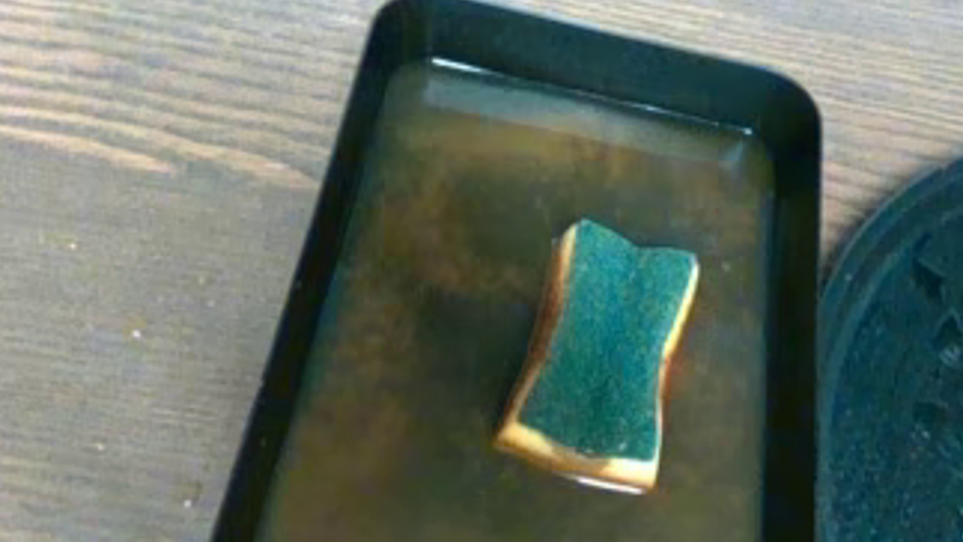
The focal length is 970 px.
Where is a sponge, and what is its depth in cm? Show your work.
Pixel: (618, 299)
Edges: (534, 334), (665, 375)
Span in the image = sqrt((665 - 534)^2 + (375 - 334)^2) = 137 px
True span ≈ 4.8 cm
Depth = focal length * true span / span in the image = 970 * 4.8 / 137 = 34.0 cm
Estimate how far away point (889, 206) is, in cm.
41.2
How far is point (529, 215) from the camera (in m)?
0.39
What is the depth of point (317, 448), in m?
0.34
